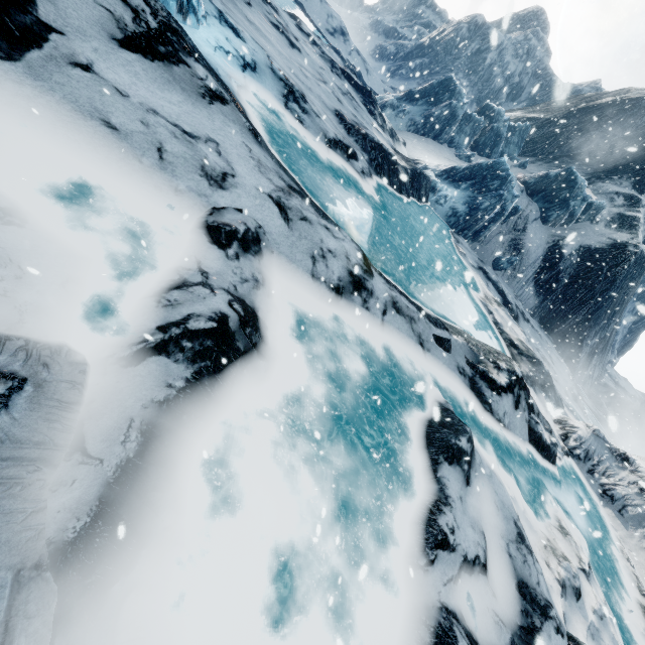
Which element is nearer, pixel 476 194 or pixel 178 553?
pixel 178 553

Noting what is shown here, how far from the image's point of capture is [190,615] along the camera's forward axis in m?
2.46

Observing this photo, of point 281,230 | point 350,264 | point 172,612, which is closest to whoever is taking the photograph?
point 172,612

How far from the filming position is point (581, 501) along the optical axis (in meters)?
10.9

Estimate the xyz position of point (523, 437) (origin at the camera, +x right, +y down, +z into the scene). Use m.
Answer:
(5.91, 3.39, 9.48)

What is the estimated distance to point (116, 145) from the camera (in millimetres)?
4238

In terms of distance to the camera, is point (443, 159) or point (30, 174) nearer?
point (30, 174)

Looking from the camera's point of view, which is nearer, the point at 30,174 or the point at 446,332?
the point at 30,174

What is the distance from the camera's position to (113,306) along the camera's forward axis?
3.29 m

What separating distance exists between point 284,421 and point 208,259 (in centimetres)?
234

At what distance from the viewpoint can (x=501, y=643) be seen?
4.21m

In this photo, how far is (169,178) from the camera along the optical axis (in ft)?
15.1

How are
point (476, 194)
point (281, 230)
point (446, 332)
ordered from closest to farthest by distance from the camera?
point (281, 230) → point (446, 332) → point (476, 194)

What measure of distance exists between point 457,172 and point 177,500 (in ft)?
102

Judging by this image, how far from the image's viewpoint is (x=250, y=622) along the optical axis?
2703 mm

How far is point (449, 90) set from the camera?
35.0m

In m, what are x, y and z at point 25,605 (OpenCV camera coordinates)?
(-1.66, 1.58, 1.80)

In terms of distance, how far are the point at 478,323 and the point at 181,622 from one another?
15424 millimetres

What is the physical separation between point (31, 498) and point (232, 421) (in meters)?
1.70

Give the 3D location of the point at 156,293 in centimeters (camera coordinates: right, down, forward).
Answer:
(-180, -31, 351)

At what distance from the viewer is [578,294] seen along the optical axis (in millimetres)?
29562

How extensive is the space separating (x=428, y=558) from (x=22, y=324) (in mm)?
5040

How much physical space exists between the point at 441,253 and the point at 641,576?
1521 centimetres
